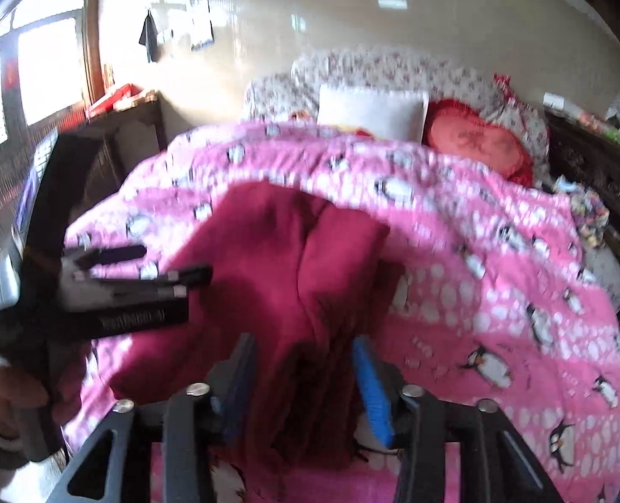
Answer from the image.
What's the range from the camera to the surface at 314,443?
(a) 36 mm
(b) 66 mm
(c) 121 mm
c
Is the surface at 352,405 or the surface at 83,233 the nearer one?
(a) the surface at 83,233
(b) the surface at 352,405
b
Where along the depth axis is the surface at 209,436, counting from the camera?
(a) 56 mm
(b) 182 mm
(c) 101 mm
(d) 326 mm
a
the depth at the surface at 152,208?
(a) 603 mm
(b) 386 mm
b
Which is farther from the spot the photo was taken from, the surface at 249,258 or the surface at 107,231?
(a) the surface at 107,231
(b) the surface at 249,258
a
Could you tell me how far apart the surface at 352,405 and the surface at 209,436 really are?
(a) 39 mm
(b) 121 mm
(c) 69 mm
b
